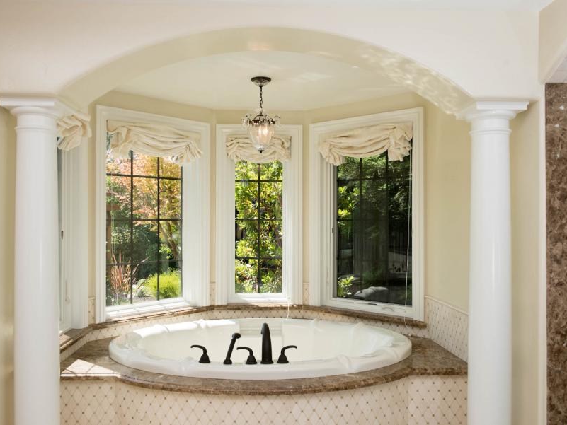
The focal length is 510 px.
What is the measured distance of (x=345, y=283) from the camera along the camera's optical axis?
456 cm

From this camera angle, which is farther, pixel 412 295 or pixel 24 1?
pixel 412 295

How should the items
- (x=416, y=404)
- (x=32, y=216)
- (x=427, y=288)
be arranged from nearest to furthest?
(x=32, y=216) → (x=416, y=404) → (x=427, y=288)

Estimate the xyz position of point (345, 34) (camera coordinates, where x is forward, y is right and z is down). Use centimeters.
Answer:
(237, 28, -82)

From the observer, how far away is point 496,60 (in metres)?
2.43

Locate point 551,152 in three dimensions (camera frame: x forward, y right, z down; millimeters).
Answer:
(2427, 1247, -280)

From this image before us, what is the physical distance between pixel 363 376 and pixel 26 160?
204 centimetres

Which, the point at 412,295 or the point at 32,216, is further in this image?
the point at 412,295

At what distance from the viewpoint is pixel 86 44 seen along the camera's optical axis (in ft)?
7.60

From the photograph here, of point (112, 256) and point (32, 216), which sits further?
point (112, 256)

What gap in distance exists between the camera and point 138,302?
13.8ft

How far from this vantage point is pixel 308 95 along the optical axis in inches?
164

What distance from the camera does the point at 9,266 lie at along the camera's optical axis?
2.43 metres

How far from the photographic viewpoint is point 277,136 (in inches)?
181

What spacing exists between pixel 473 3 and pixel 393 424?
224 cm

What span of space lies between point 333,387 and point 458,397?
0.85m

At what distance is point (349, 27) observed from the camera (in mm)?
2368

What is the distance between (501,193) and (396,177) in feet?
5.81

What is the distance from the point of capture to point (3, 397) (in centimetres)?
237

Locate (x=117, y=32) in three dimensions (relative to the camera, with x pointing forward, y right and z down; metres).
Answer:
(2.33, -0.76, -0.82)

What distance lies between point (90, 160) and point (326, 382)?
7.72 ft

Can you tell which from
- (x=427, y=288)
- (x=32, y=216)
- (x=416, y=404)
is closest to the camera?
(x=32, y=216)

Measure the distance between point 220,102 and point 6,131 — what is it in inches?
87.0
